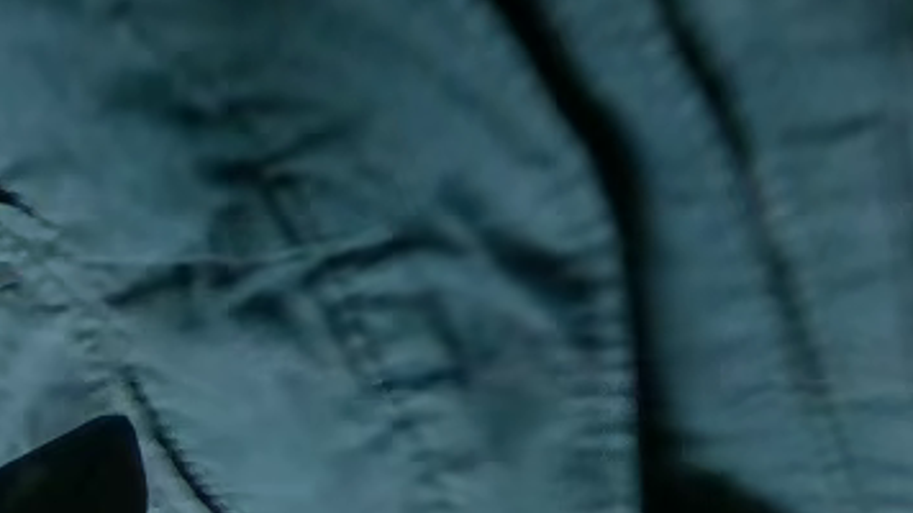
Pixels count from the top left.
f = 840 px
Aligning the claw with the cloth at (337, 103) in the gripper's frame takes 0.029 m left and 0.033 m up.
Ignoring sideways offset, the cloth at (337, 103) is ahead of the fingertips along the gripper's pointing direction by 0.038 m.
